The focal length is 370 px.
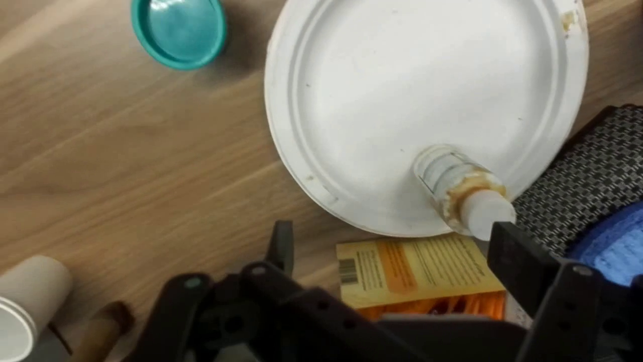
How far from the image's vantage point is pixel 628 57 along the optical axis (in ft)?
0.857

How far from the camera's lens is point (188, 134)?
28.0 cm

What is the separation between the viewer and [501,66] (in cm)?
26.1

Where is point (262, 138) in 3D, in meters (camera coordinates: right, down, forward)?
(-0.047, -0.035, 0.281)

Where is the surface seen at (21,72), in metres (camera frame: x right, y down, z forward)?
(-0.215, -0.079, 0.263)

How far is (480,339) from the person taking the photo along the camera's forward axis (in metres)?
0.089

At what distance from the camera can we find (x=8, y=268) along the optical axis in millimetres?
323

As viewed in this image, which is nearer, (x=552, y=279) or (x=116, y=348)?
(x=552, y=279)

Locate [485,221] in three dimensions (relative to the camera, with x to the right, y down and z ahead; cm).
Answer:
(8.8, 2.1, 20.1)

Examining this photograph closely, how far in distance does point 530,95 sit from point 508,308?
0.492 feet

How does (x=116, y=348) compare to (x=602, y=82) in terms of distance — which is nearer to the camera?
(x=602, y=82)

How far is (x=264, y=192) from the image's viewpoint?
0.979 ft

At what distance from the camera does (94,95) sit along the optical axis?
10.58 inches

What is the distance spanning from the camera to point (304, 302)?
92 mm

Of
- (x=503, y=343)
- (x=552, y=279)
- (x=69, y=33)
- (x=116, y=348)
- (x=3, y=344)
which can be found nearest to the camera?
(x=503, y=343)

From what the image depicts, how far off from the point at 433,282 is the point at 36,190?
31.6cm

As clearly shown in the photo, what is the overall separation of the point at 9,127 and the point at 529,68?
383 mm

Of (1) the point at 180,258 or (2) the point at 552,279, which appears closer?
(2) the point at 552,279

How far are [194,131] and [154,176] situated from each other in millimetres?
51

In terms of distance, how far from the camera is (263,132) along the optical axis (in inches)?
11.02

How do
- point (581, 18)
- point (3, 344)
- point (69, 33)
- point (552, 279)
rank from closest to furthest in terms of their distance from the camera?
point (552, 279) < point (581, 18) < point (69, 33) < point (3, 344)

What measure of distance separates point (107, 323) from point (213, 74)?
232mm

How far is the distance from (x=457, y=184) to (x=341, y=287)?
0.111 metres
